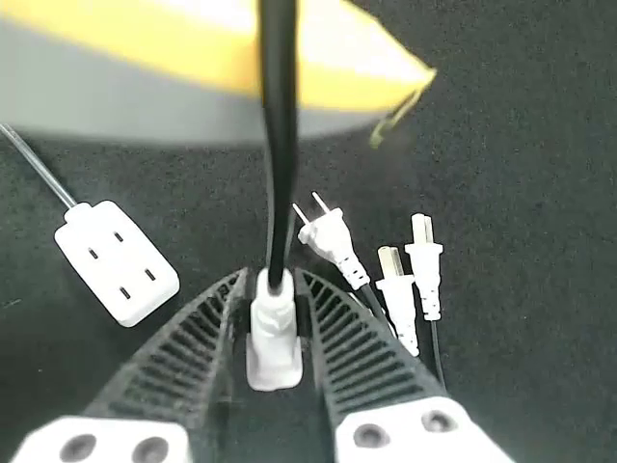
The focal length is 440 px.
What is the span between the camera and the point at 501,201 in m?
0.255

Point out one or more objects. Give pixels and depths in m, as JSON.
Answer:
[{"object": "white two-prong plug", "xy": [272, 340], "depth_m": 0.118}, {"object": "white three-socket outlet", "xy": [117, 263], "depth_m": 0.184}]

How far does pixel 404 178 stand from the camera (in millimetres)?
246

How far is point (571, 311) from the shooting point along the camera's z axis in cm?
24.4

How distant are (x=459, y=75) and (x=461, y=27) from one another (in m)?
0.038

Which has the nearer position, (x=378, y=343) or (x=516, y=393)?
(x=378, y=343)

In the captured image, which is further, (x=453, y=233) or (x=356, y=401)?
(x=453, y=233)

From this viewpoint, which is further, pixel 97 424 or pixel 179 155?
pixel 179 155

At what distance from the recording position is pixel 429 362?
21.8 cm

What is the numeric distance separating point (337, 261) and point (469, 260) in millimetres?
80

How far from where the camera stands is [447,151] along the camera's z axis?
25.7 centimetres

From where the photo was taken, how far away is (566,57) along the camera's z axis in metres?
0.300

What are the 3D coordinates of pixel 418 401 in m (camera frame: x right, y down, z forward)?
(0.021, 0.032, 0.081)

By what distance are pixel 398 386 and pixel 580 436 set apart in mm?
202

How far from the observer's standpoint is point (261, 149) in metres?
0.233

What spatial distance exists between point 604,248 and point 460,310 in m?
0.106

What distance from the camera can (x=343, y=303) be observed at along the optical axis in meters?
0.112

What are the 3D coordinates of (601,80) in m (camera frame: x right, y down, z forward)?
(0.205, -0.099, 0.300)
